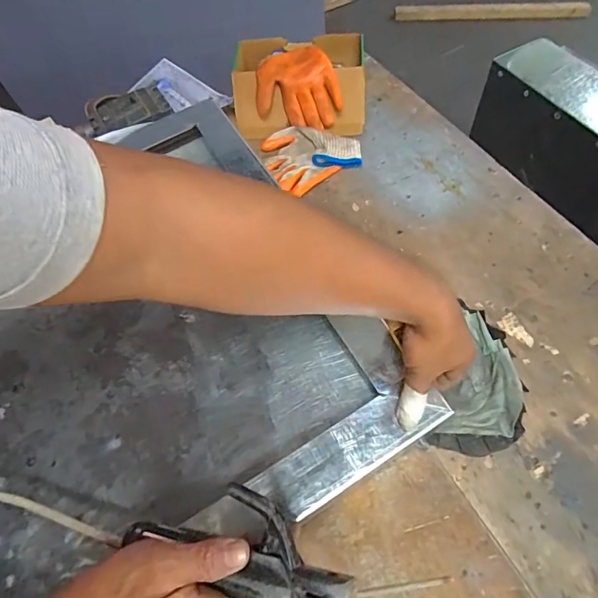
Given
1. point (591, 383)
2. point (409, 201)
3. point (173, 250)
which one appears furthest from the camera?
point (409, 201)

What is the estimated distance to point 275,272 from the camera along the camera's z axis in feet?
0.898

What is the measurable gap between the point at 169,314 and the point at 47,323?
6.97 inches

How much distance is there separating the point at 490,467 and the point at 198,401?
0.333 m

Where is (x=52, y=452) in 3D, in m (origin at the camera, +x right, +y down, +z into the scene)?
(-0.281, 0.171, 0.535)

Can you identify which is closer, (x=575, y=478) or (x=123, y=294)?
(x=123, y=294)

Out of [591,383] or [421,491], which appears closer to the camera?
[421,491]

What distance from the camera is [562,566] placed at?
445 millimetres

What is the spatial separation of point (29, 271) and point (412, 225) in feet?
1.788

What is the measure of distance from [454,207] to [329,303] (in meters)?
0.427

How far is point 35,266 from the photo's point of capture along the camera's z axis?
19.4 centimetres

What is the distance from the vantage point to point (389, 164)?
2.302 feet

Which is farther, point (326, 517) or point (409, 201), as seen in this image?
point (409, 201)

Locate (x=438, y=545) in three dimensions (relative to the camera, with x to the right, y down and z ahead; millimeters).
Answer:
(132, 228, 440)

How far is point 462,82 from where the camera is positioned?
6.412 ft

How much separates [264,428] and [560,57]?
0.979 meters

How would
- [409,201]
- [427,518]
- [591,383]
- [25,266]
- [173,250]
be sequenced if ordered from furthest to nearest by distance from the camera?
[409,201]
[591,383]
[427,518]
[173,250]
[25,266]

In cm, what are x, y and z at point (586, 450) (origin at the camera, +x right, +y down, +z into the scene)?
(31.3, 16.1, 49.1)

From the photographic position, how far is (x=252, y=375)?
0.541m

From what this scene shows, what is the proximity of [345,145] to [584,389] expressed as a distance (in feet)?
1.553

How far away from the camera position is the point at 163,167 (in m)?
0.229

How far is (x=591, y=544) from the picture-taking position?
0.451 metres

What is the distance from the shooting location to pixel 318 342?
55.0cm
